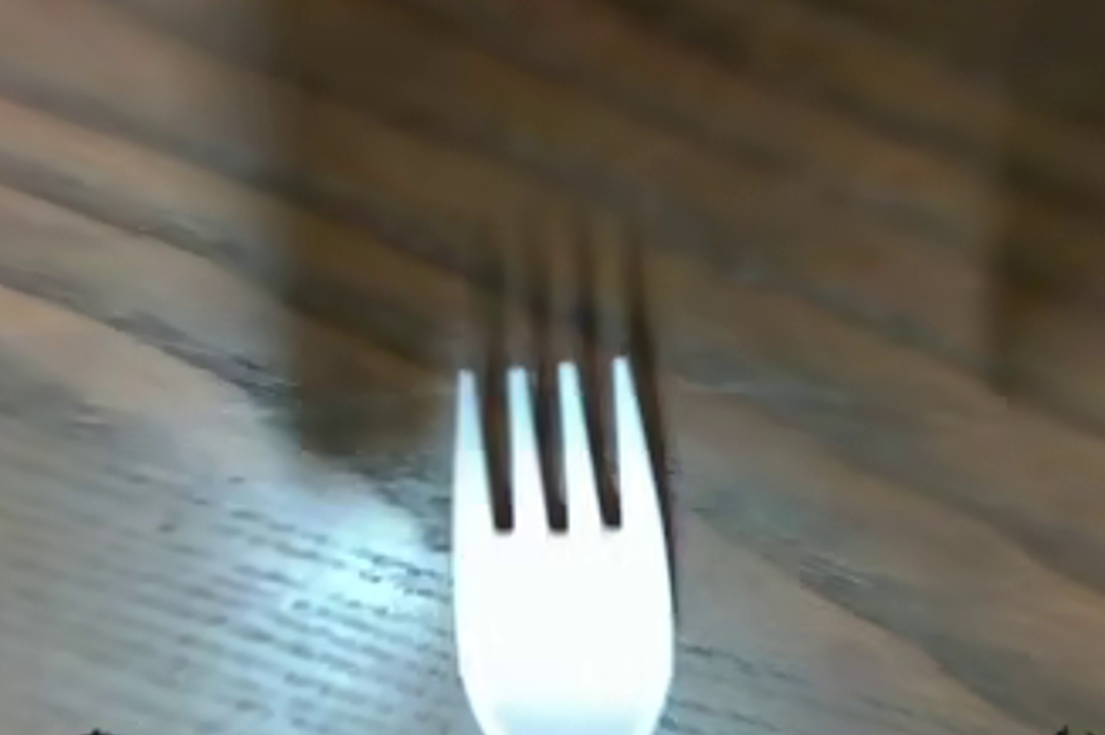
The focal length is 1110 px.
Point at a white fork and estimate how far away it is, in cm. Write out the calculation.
Pixel: (560, 594)
Edges: (470, 698), (669, 686)
Size in pixels = √((669 - 470)² + (698 - 686)²) = 199 px
Physical size ≈ 2.4 cm
Depth = focal length · physical size / size in pixels = 1110 · 2.4 / 199 = 13.4 cm
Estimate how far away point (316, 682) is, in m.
0.139
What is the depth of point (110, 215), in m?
0.120
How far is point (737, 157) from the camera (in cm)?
11.7
